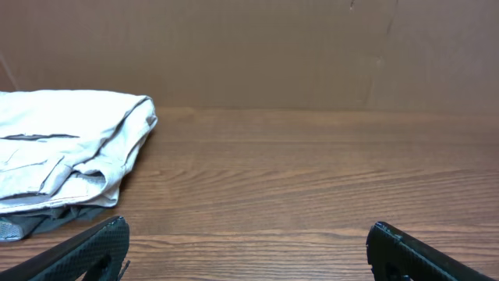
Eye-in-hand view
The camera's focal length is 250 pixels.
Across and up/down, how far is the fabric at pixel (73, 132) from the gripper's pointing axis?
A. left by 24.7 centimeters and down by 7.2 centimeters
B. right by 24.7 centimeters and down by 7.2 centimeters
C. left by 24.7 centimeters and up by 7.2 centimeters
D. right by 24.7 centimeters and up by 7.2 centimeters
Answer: A. left by 24.7 centimeters and down by 7.2 centimeters
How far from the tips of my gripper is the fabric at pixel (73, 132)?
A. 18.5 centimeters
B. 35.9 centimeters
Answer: B. 35.9 centimeters
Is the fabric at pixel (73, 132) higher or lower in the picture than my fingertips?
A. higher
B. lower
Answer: A. higher
